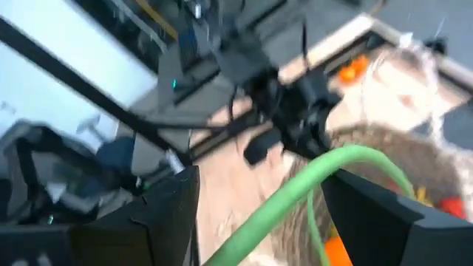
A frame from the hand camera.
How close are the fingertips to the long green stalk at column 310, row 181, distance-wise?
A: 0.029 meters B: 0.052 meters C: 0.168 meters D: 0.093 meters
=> A: 0.029 meters
